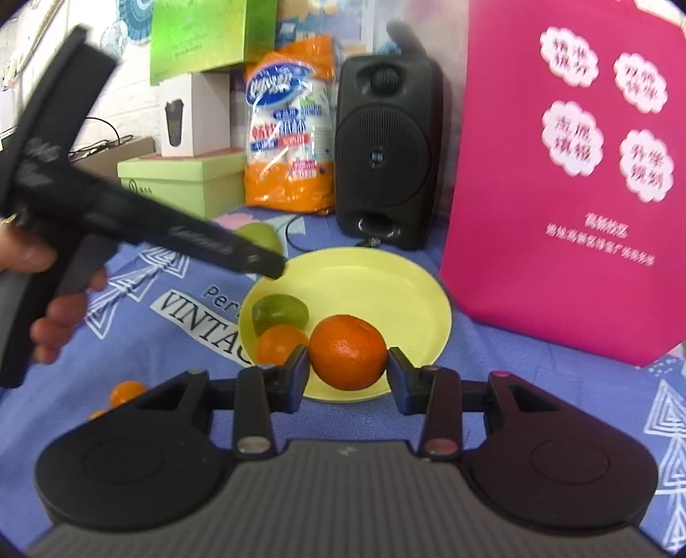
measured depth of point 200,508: 37 millimeters
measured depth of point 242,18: 336 millimeters
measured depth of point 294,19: 393 millimeters
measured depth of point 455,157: 427 millimeters
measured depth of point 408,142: 318 millimeters
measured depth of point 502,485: 42 millimeters
